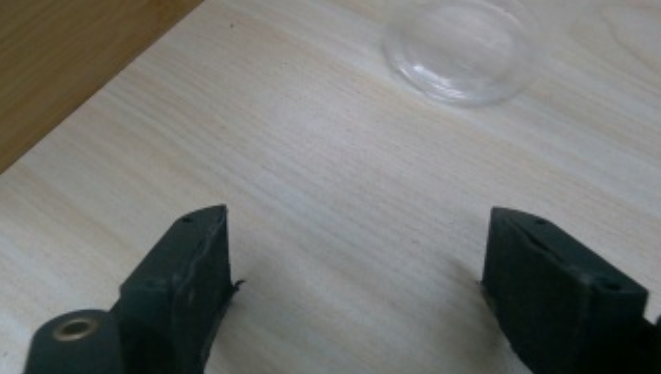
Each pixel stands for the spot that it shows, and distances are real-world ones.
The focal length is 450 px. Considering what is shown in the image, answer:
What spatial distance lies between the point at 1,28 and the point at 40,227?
0.158 ft

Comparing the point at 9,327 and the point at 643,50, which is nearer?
the point at 9,327

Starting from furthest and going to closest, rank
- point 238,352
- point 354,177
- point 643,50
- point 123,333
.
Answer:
point 643,50 > point 354,177 > point 238,352 > point 123,333

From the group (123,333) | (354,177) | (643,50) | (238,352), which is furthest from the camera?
(643,50)

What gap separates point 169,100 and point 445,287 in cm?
9.4

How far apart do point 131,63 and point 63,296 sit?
7.5 centimetres

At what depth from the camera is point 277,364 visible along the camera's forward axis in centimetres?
9.8

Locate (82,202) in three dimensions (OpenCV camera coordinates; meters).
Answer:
(-0.066, 0.004, 0.117)

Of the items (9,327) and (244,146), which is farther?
(244,146)

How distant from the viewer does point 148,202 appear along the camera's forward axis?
0.385ft

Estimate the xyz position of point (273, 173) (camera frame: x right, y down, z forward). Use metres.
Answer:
(-0.016, -0.004, 0.123)

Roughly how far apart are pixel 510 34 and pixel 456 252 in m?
0.076

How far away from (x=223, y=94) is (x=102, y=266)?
0.196ft

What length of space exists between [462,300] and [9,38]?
0.124 m

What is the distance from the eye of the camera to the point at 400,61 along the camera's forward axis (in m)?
0.141

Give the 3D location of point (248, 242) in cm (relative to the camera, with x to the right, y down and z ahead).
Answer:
(-2.1, 1.4, 11.2)

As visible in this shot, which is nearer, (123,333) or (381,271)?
(123,333)

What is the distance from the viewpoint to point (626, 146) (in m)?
0.129

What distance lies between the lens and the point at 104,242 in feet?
0.366

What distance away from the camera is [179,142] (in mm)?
127

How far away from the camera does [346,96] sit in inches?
5.36

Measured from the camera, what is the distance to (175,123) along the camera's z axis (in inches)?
5.12

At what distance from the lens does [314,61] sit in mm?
143
